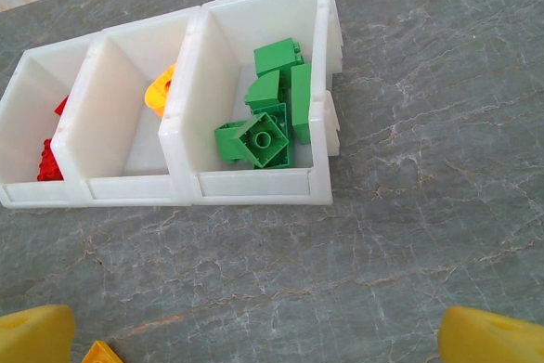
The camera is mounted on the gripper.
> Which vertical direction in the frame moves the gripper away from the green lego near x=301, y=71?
down
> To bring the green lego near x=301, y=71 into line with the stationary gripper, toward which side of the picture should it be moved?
left
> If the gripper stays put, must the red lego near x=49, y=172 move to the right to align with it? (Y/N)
Y
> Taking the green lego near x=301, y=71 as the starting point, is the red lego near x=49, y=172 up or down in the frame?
down
